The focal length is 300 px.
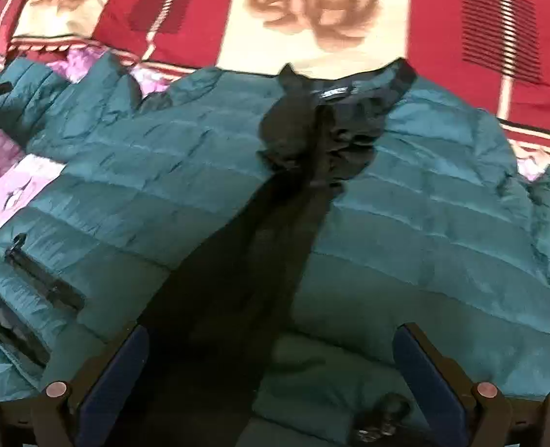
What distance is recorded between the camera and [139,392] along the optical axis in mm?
109

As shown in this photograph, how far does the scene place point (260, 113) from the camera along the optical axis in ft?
1.01

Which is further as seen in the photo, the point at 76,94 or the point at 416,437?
the point at 76,94

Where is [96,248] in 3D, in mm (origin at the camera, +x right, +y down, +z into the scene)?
(-117, 15, 173)

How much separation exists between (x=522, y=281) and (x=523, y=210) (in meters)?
0.09

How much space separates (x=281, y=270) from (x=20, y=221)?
0.23 metres

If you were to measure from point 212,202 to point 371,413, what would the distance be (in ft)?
0.51

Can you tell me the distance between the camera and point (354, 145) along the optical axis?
259 mm

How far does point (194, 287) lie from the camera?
14.4 cm

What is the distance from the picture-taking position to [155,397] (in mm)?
109

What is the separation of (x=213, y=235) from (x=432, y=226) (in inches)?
5.82

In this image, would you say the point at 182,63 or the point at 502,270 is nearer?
the point at 502,270

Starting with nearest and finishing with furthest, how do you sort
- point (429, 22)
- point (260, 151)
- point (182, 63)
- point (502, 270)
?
point (502, 270) → point (260, 151) → point (429, 22) → point (182, 63)

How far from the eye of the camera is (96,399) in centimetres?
6.0

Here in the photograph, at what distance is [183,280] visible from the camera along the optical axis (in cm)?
14.2

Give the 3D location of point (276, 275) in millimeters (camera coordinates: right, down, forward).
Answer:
(1, 27, 157)

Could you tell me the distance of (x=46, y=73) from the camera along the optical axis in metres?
0.36

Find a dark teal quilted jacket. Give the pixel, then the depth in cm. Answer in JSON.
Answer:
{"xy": [410, 226], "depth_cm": 19.0}
